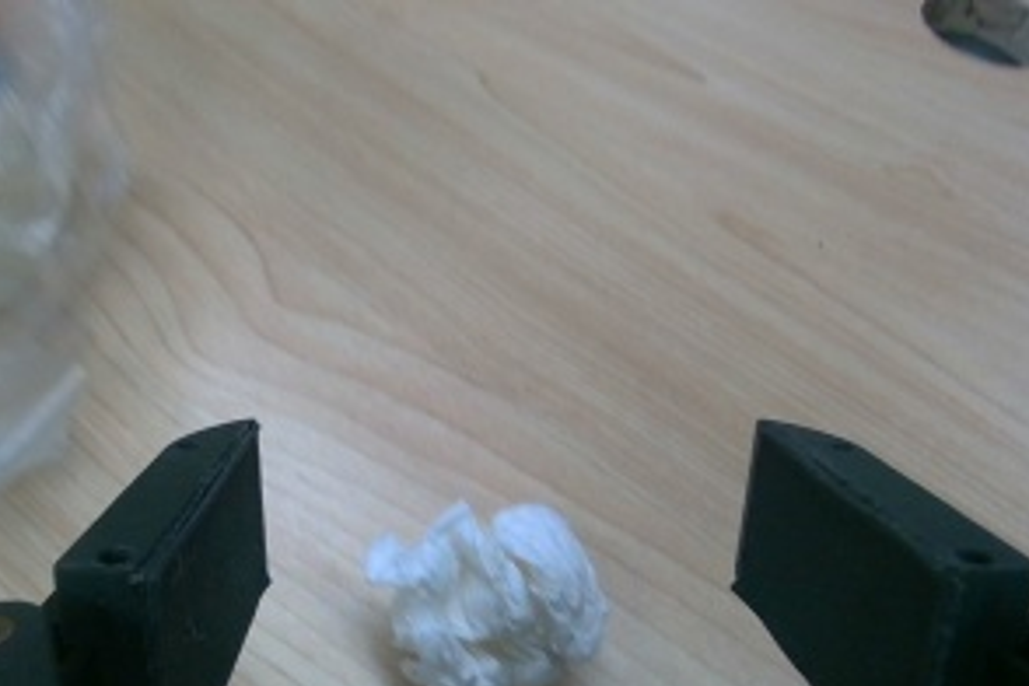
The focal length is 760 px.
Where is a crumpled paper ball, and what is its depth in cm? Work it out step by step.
Pixel: (491, 600)
Opposite edges: (392, 636), (593, 564)
Size in pixels = √((593 - 392)² + (636 - 564)²) = 214 px
Actual size ≈ 4.0 cm
Distance from the camera = focal length · actual size / size in pixels = 760 · 4.0 / 214 = 14.2 cm
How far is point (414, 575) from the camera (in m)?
0.139
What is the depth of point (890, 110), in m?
0.253
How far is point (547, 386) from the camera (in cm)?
19.2
